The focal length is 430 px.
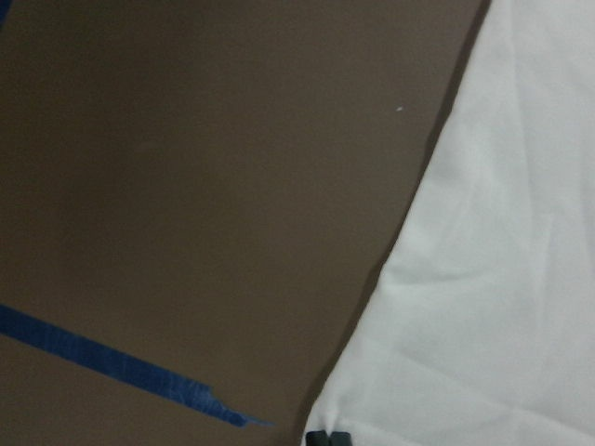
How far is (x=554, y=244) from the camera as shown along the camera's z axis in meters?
0.16

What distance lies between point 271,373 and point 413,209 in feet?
0.26

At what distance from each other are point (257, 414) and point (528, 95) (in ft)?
0.50

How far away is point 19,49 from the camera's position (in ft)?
0.49

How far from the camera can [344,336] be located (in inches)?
6.23

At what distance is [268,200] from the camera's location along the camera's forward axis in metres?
0.15

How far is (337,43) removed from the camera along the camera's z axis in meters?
0.15

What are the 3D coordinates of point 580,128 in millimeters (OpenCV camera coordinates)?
(104, -36, 158)

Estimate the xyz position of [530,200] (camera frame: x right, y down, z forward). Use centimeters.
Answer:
(8.6, -0.9, 15.9)

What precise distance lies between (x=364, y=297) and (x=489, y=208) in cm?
5.6

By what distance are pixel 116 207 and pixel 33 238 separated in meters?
0.03

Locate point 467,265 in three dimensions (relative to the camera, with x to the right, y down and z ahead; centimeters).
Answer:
(6.2, 1.5, 15.9)

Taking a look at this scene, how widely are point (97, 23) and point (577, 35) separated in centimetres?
17.2

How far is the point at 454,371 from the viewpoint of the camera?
0.527 ft

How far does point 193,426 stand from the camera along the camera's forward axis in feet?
0.52

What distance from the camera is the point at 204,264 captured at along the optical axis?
0.509ft

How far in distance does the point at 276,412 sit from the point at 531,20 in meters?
0.17

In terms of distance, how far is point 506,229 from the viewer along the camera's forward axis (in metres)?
0.16
